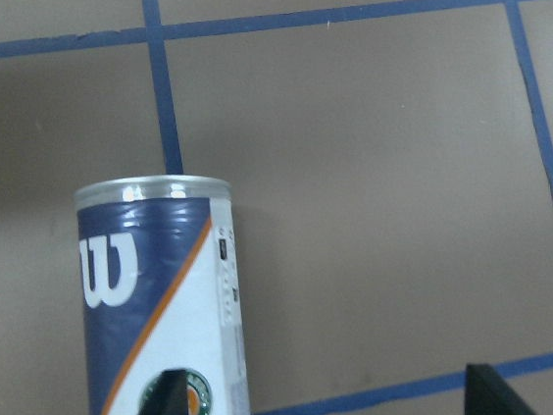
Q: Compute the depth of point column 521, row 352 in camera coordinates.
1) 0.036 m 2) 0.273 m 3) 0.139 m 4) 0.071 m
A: 2
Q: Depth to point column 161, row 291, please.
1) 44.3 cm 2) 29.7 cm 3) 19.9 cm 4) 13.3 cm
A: 3
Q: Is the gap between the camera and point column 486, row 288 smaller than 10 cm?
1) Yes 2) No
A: 2
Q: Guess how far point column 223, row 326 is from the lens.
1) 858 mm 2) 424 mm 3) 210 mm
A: 3
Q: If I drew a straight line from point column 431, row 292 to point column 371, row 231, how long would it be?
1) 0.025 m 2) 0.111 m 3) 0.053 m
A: 3
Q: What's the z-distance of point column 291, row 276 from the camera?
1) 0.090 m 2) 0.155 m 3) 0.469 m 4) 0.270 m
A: 4
